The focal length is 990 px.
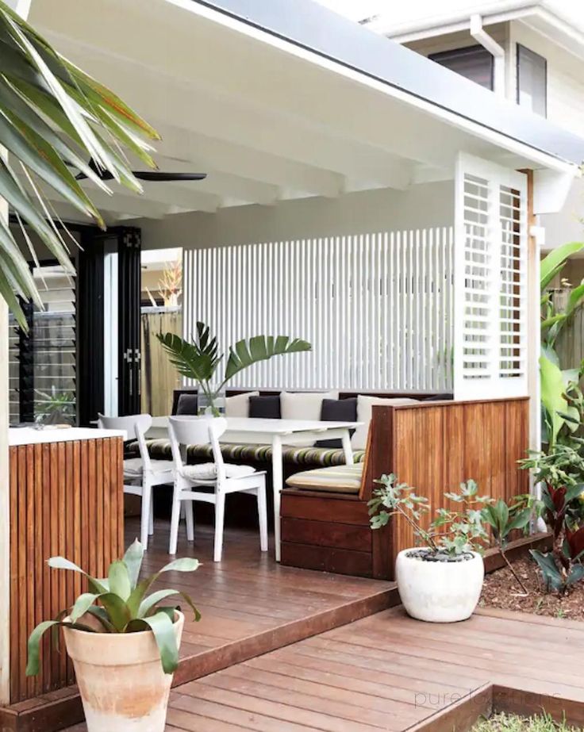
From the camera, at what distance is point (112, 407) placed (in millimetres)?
10727

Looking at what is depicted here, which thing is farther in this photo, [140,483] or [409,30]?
[409,30]

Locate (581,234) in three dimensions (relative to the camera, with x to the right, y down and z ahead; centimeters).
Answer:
(281, -128, 966)

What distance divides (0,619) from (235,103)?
3.75 m

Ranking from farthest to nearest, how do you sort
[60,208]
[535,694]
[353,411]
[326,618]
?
[60,208] → [353,411] → [326,618] → [535,694]

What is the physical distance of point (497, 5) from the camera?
10180 millimetres

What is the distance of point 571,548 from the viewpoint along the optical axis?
6340mm

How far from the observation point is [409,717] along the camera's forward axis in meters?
3.75

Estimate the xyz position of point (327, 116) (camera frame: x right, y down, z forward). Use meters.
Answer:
(0.20, -1.44, 5.73)

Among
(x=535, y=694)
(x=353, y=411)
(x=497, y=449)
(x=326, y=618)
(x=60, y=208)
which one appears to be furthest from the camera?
(x=60, y=208)

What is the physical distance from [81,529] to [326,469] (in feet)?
8.40

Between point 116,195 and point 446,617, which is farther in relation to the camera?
point 116,195

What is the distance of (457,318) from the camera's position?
6488 mm

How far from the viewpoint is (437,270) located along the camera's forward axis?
29.0ft

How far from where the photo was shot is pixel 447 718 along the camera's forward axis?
3844 mm

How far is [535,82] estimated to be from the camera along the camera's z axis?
36.7 ft

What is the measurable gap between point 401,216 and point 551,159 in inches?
85.1

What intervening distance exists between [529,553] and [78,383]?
5636mm

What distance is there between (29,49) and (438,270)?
7.27m

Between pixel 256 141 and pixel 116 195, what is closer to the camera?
pixel 256 141

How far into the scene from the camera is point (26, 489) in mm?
3537

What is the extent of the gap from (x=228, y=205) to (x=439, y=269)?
2.56 m

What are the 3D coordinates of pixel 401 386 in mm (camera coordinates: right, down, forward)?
(994, 188, 9047)
